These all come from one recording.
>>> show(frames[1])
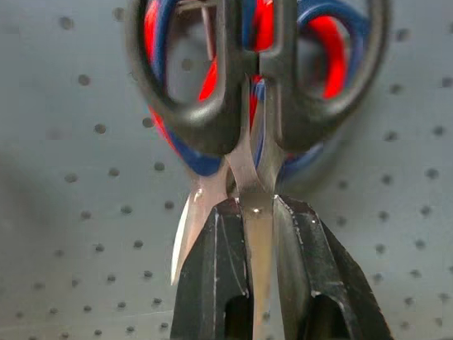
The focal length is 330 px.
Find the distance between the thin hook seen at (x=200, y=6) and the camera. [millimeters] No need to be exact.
about 130 mm
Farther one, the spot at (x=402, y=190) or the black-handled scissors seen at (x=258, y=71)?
the spot at (x=402, y=190)
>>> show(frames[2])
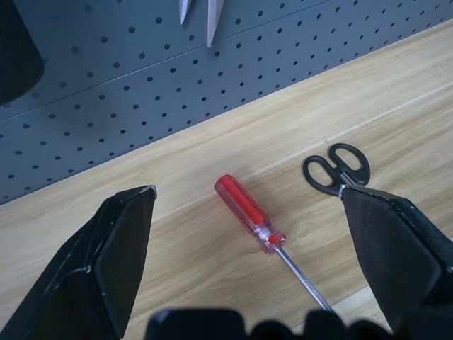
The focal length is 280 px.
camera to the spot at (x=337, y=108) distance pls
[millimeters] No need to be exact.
about 323 mm
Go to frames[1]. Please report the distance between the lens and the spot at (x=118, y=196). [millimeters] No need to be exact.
about 178 mm
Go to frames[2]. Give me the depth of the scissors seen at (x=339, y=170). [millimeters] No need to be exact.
about 270 mm
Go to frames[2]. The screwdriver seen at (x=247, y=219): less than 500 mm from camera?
yes
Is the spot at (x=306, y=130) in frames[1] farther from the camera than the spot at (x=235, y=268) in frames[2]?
no
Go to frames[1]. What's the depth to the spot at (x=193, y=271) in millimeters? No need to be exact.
about 70 mm
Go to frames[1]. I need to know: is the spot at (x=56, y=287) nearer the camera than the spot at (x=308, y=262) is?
no
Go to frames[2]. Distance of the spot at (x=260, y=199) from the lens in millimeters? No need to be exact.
about 270 mm
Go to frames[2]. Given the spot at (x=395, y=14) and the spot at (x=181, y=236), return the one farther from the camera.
the spot at (x=395, y=14)
